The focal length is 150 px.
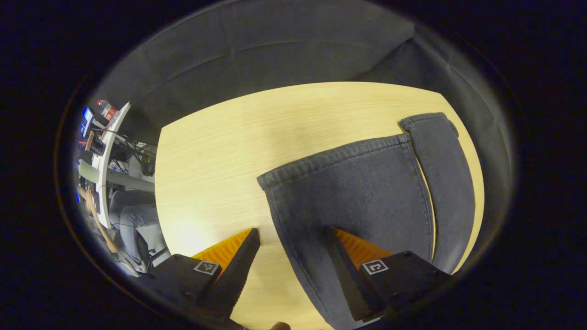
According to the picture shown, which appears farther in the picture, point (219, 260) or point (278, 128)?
point (278, 128)

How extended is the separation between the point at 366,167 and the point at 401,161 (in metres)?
0.061

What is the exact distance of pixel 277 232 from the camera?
15.1cm

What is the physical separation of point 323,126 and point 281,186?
10.5cm

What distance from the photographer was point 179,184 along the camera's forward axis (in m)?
0.171

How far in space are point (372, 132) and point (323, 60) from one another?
0.560 m

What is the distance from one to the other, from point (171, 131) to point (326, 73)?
0.668 m

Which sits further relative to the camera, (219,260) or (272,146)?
(272,146)

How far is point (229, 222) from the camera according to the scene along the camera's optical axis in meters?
0.156

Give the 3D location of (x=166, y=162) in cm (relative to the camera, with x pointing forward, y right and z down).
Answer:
(18.1, -21.5, -1.0)

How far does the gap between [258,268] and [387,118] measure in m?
0.308

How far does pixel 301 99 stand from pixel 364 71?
63.4 cm

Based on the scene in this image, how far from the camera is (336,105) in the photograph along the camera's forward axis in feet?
0.646

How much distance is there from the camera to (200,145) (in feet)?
0.613

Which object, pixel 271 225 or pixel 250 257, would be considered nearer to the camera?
pixel 250 257

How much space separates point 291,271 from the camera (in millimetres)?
137

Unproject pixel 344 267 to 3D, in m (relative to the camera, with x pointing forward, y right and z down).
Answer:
(0.075, 0.037, 0.080)

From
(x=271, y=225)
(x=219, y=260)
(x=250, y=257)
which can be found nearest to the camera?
(x=219, y=260)

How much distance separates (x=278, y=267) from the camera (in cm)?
13.9

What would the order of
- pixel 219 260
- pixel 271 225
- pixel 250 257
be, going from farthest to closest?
pixel 271 225
pixel 250 257
pixel 219 260

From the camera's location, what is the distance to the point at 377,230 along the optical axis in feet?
0.464

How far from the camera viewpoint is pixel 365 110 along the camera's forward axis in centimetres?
19.3

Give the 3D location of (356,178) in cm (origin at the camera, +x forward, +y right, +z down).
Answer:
(16.3, 7.6, 1.5)
